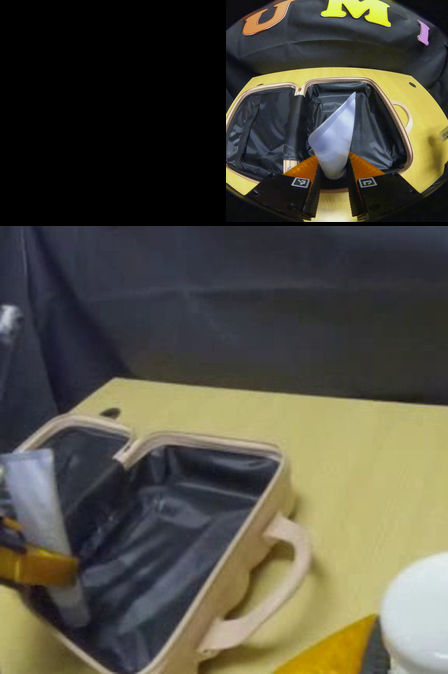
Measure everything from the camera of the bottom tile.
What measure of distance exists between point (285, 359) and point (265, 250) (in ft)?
0.651

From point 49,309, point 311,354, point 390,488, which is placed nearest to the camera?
point 390,488

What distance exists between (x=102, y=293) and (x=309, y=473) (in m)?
0.607

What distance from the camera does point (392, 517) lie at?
0.505 meters

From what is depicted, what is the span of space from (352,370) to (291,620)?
475 millimetres

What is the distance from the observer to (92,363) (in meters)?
1.100

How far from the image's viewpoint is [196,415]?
80.8cm

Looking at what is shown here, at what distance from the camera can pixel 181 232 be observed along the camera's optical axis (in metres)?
0.766

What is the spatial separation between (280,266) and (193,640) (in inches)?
23.34

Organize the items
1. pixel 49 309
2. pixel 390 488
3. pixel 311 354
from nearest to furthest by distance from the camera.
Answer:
pixel 390 488 < pixel 311 354 < pixel 49 309

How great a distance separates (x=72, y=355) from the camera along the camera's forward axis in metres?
1.116

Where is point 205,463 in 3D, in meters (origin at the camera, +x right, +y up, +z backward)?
(-0.021, -0.016, -0.571)

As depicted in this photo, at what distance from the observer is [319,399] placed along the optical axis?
77.0 centimetres

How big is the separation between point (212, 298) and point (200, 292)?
0.027 metres

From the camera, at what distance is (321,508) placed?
0.549 m

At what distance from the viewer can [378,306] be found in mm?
671

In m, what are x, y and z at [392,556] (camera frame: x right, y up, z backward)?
(0.156, -0.116, -0.458)

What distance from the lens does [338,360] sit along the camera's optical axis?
0.758m

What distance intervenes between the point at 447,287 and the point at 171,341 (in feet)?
1.607

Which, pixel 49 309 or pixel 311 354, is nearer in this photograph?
pixel 311 354

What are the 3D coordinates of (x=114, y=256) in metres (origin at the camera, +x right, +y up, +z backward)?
(-0.234, 0.387, -0.879)
